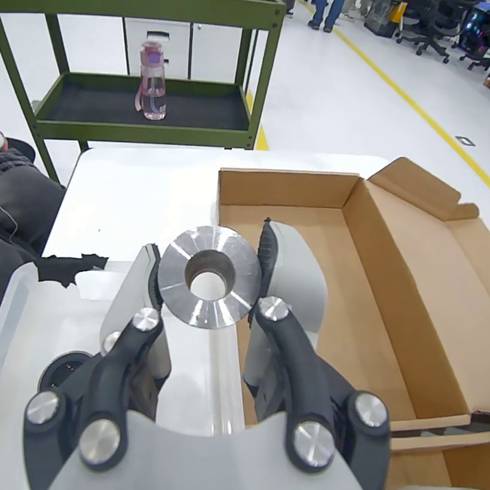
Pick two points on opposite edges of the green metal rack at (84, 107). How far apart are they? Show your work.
True size ~ 66.2 cm
Opposite edges: (9, 75), (279, 32)
Apparent size = sqrt((279 - 9)**2 + (75 - 32)**2) = 273 px
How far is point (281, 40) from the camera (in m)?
2.78
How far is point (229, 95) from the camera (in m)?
1.08
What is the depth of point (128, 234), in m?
0.41
